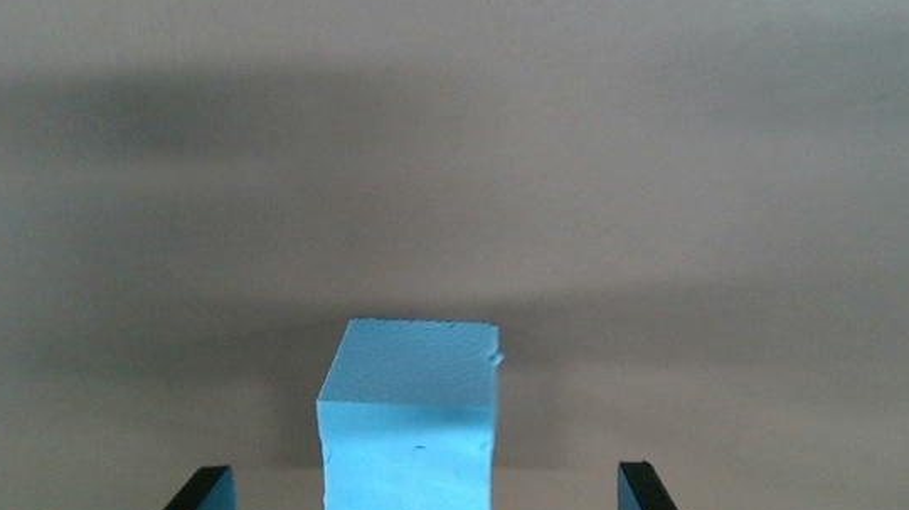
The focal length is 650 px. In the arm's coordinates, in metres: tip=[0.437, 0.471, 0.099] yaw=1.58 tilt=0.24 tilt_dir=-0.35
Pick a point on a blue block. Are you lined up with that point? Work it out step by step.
Blue block: pixel (408, 396)
Where the gripper would land: (461, 305)
Offset right in the picture ≈ -0.013 m
Offset up in the picture ≈ -0.008 m
Picture right, in the arm's axes = (cos(yaw), sin(yaw)) = (cos(1.58), sin(1.58)) = (-0.009, 1.000)
Picture up, in the arm's axes = (-sin(yaw), cos(yaw)) = (-1.000, -0.009)
Move = offset right * picture right + offset up * picture up = -0.013 * (-0.009, 1.000) + (-0.008) * (-1.000, -0.009) = (0.008, -0.013) m
Target = tip + move = (0.437, 0.471) + (0.008, -0.013) = (0.445, 0.458) m
Distance to move = sqrt(0.008^2 + (-0.013)^2) = 0.015 m
Lined up (within 0.02 m)? 0.015 < 0.02, so yes
